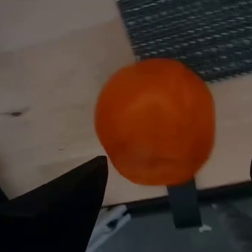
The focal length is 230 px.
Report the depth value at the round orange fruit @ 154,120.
About 107 millimeters
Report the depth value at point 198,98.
About 111 millimeters
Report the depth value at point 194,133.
About 111 millimeters
